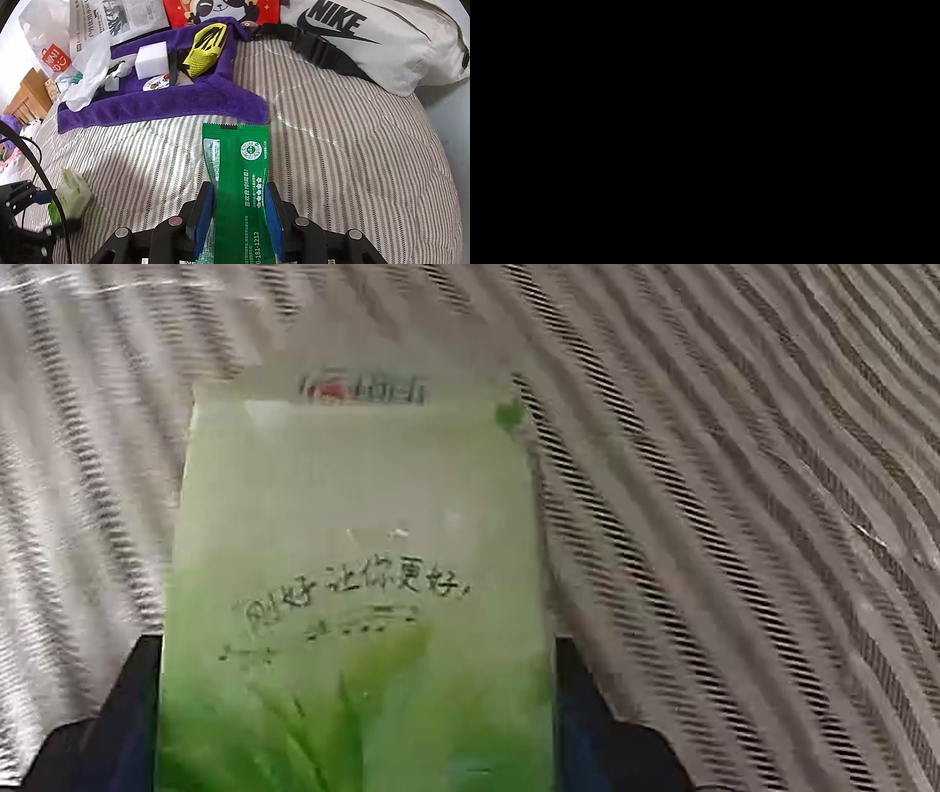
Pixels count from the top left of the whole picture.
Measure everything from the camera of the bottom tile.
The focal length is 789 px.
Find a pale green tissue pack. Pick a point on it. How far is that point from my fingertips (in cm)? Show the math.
Where the fingertips would meet: at (354, 660), depth ≈ 13.1 cm
Pale green tissue pack: at (356, 656), depth ≈ 10.0 cm
Ahead = object depth - fingertip depth = 10.0 - 13.1 = -3.1 cm
Right of the fingertips ≈ 0.0 cm
Down from the fingertips ≈ -0.9 cm
Distance = √(ahead² + right² + down²) = √((-3.1)² + 0.0² + (-0.9)²) = 3.2 cm
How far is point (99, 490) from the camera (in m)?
0.137
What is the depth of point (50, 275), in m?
0.158
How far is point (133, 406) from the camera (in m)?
0.144
